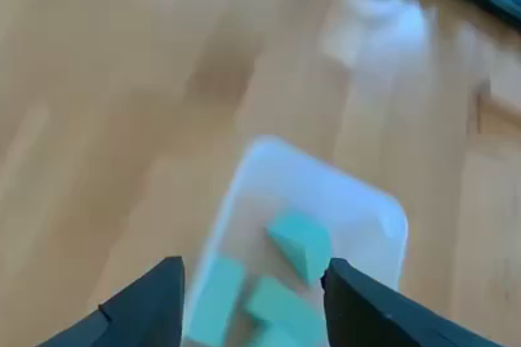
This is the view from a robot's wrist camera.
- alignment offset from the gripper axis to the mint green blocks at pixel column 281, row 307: Right 0.037 m, down 0.117 m
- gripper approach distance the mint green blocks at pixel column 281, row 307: 0.164 m
